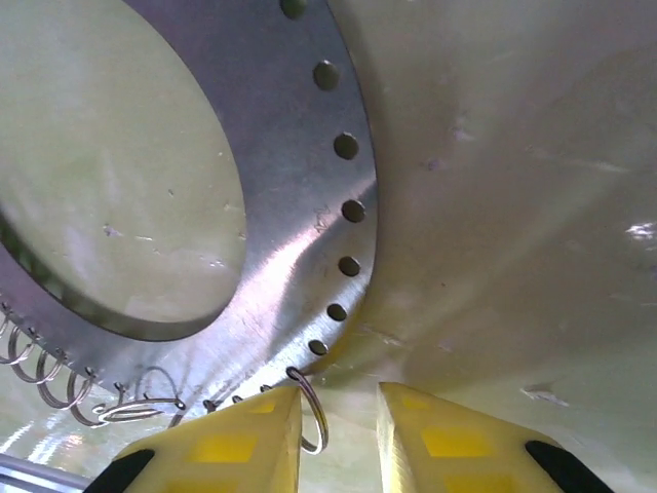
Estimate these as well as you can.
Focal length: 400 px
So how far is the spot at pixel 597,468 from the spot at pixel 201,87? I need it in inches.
4.4
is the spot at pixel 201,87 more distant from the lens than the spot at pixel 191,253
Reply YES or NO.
NO
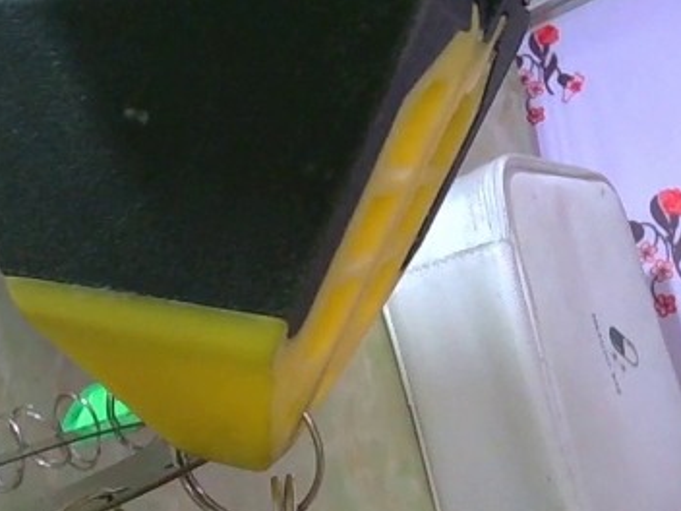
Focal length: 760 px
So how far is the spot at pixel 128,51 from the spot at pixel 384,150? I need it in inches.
1.0
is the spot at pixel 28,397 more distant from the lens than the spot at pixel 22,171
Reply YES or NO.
YES
